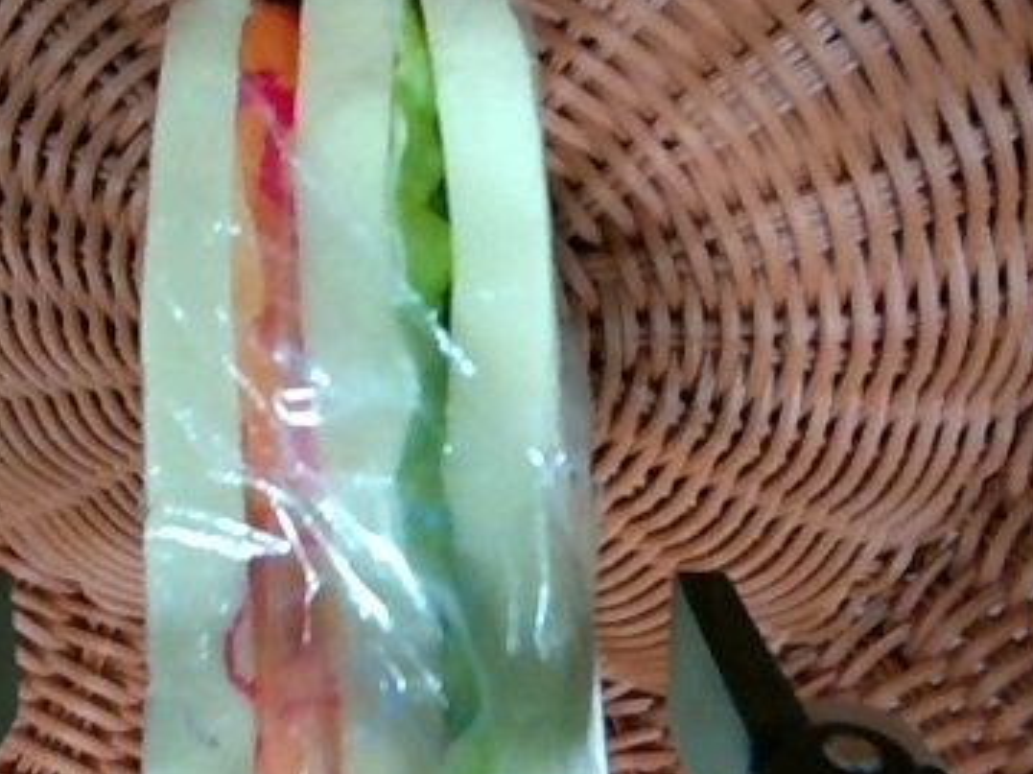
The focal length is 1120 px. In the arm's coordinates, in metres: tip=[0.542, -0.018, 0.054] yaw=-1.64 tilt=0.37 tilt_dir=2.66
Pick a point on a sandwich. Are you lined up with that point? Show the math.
Sandwich: at (361, 473)
Going straight down, the gripper lands at: (397, 418)
Offset right in the picture ≈ 0.007 m, ignoring height (the point only appears left of the landing spot because of the viewpoint)
Offset up in the picture ≈ 0.039 m, ignoring height (the point only appears below the landing spot because of the viewpoint)
Picture right, in the arm's axes = (cos(yaw), sin(yaw)) = (cos(-1.64), sin(-1.64)) = (-0.069, -0.998)
Picture up, in the arm's axes = (-sin(yaw), cos(yaw)) = (0.998, -0.069)
Move = offset right * picture right + offset up * picture up = 0.007 * (-0.069, -0.998) + 0.039 * (0.998, -0.069) = (0.038, -0.010) m
New position = tip + move = (0.542, -0.018) + (0.038, -0.010) = (0.580, -0.028) m
Length of the move = sqrt(0.038^2 + (-0.010)^2) = 0.039 m
Lined up (within 0.02 m)? 0.039 >= 0.02, so no
